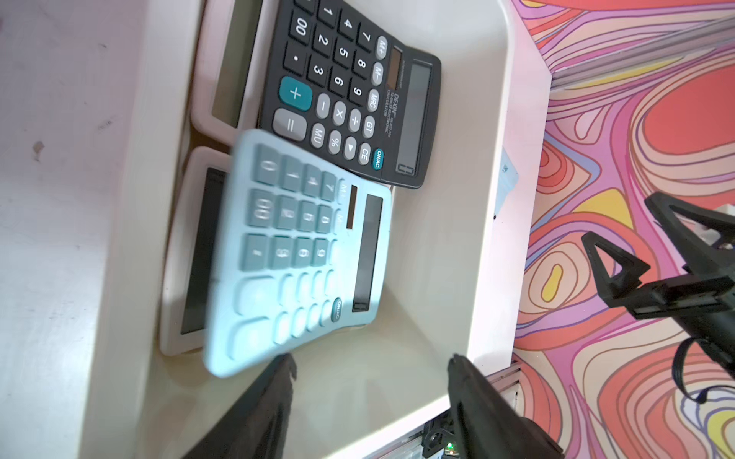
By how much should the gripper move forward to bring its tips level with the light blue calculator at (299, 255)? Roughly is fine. 65 millimeters.
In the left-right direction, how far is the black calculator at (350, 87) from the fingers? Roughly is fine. 15 millimeters to the left.
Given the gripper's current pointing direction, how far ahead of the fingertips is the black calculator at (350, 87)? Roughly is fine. 165 millimeters.
